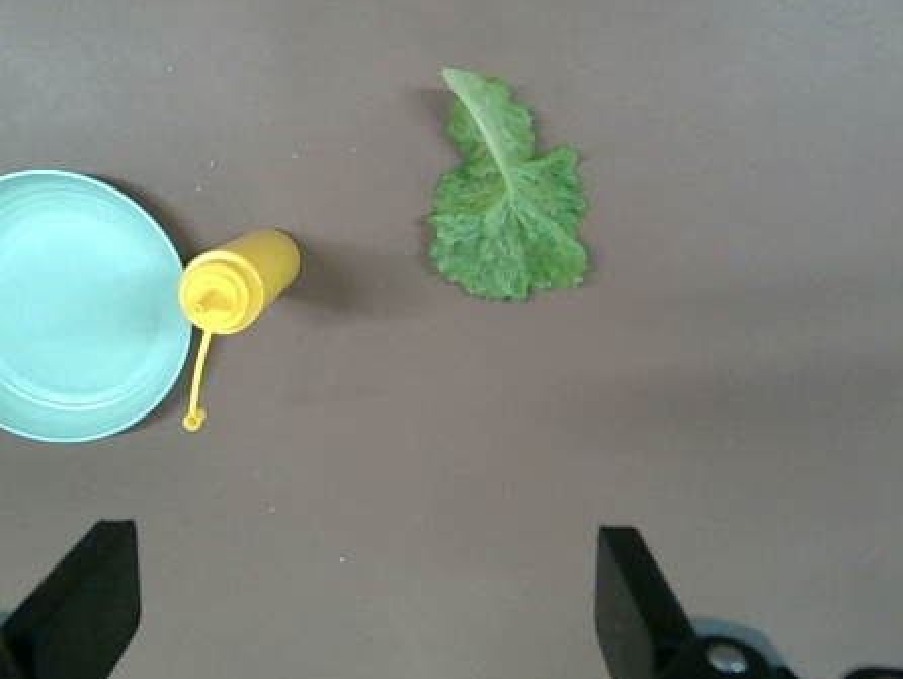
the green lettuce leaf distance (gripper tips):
39.8 cm
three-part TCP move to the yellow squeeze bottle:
left 9.2 cm / up 1.6 cm / forward 26.2 cm
